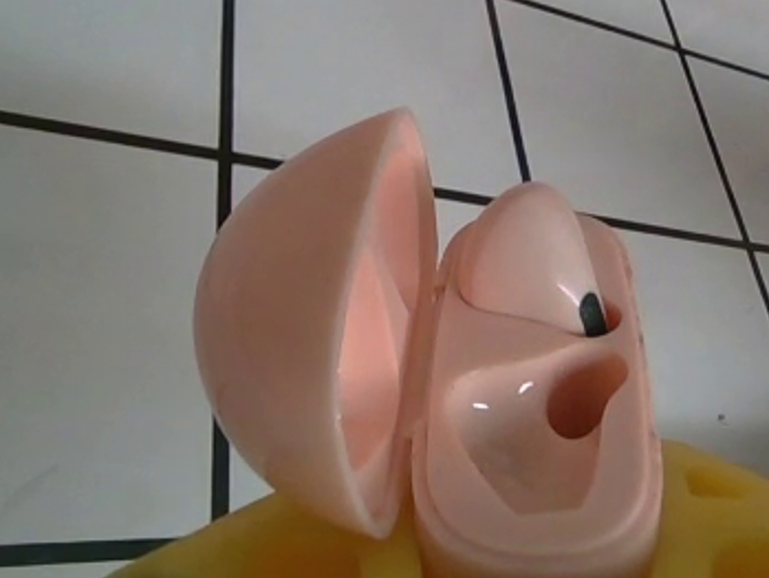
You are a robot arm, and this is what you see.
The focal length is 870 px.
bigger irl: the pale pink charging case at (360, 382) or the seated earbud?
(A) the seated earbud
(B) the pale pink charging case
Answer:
B
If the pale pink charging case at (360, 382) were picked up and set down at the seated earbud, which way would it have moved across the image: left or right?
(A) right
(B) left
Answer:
A
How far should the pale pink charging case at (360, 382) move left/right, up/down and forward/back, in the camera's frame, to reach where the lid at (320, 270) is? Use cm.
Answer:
Left by 0.3 cm / up by 0.9 cm / back by 0.0 cm
